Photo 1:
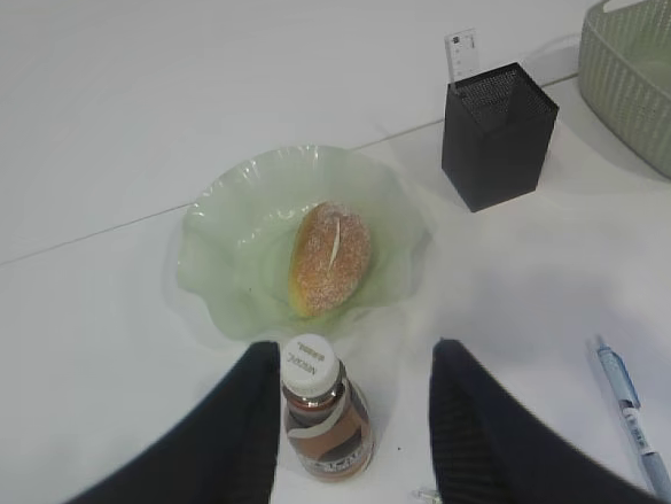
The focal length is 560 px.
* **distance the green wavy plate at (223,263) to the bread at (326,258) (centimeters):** 11.3
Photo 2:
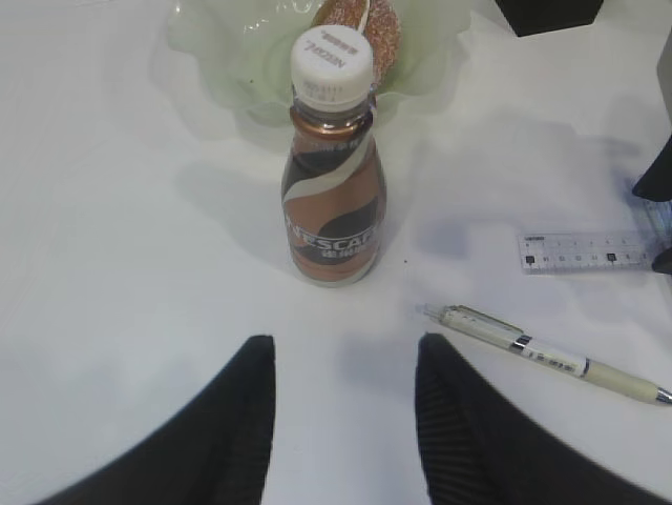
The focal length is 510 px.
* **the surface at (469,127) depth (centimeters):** 39.5
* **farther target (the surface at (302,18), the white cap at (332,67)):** surface at (302,18)
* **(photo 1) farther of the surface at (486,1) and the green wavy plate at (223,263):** surface at (486,1)
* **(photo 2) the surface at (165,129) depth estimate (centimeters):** 39.5
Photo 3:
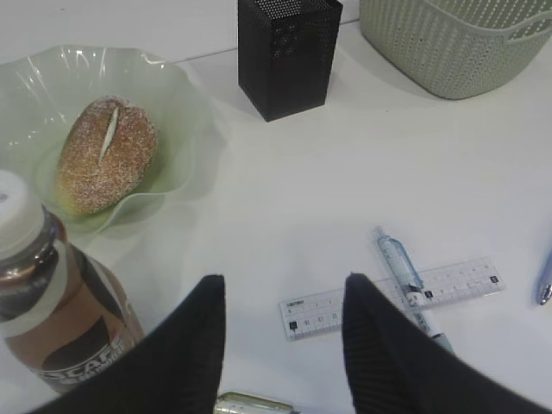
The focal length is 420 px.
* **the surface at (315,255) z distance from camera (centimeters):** 33.4
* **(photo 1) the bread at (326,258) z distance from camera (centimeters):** 46.8
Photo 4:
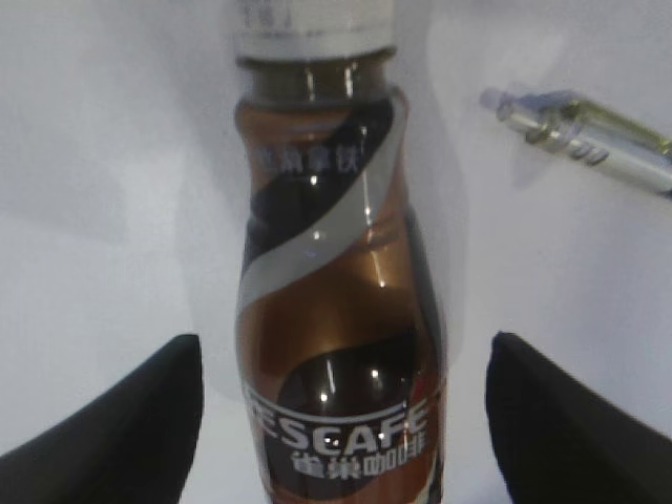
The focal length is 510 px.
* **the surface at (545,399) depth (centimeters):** 9.2
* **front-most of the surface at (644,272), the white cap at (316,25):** white cap at (316,25)
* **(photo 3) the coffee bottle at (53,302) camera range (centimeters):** 18.1
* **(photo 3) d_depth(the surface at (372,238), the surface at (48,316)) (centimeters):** 16.5
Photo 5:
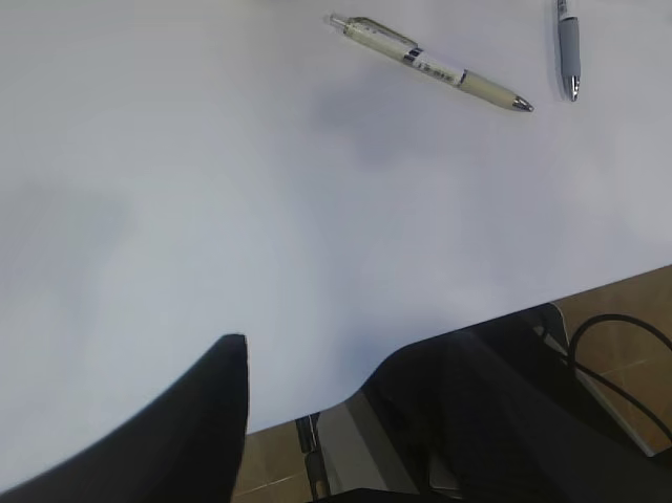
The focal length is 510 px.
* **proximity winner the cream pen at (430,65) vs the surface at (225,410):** surface at (225,410)
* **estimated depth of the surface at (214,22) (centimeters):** 33.0
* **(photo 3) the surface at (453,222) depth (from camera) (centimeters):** 36.2
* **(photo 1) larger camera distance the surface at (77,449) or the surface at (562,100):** surface at (562,100)
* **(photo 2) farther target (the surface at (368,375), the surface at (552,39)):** surface at (552,39)
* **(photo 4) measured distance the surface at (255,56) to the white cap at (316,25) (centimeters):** 1.3
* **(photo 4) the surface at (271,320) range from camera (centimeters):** 11.4
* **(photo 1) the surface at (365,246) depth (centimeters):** 49.1
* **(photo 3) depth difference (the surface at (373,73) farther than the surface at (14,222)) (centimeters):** 35.0
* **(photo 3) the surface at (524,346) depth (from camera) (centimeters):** 29.6
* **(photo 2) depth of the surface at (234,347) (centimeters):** 31.0
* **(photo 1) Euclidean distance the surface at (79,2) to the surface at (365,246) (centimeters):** 67.4
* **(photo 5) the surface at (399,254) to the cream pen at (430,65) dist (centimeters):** 12.7
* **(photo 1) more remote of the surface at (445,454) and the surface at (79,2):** surface at (79,2)
